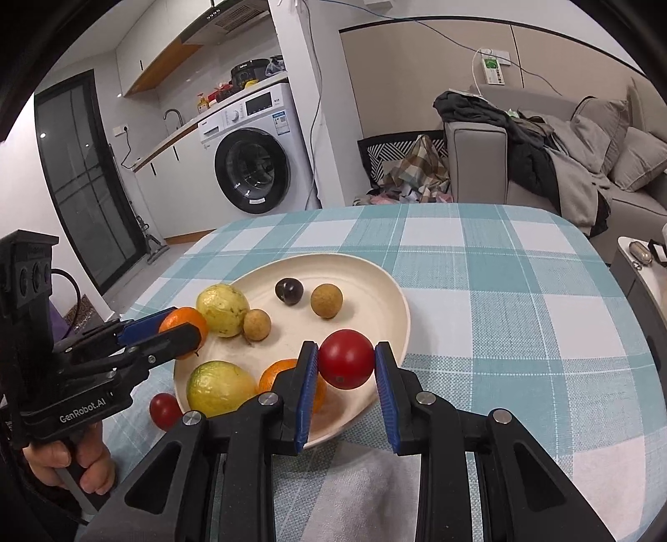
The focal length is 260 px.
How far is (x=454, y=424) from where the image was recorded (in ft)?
0.21

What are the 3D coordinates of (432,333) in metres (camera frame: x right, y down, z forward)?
(0.066, 0.034, 0.186)

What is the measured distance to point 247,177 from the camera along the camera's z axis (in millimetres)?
1293

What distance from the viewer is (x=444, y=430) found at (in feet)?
0.20

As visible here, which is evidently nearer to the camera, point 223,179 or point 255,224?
point 255,224

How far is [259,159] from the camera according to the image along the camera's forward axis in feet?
4.30

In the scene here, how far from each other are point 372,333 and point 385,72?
61.44 inches

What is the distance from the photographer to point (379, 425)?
14.0 centimetres

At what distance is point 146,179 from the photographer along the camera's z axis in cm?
153.0

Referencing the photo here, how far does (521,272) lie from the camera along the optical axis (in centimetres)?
21.3

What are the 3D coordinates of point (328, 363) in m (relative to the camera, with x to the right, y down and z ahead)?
(-0.008, 0.034, 0.113)

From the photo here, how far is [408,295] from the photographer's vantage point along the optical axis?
0.737ft

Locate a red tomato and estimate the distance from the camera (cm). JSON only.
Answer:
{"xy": [347, 365], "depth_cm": 11.1}

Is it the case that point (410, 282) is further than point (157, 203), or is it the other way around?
point (157, 203)

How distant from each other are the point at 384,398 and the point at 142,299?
448 mm

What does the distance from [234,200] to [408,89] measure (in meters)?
1.18

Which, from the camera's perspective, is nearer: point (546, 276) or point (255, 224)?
point (546, 276)

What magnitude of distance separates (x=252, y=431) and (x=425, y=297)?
0.613ft
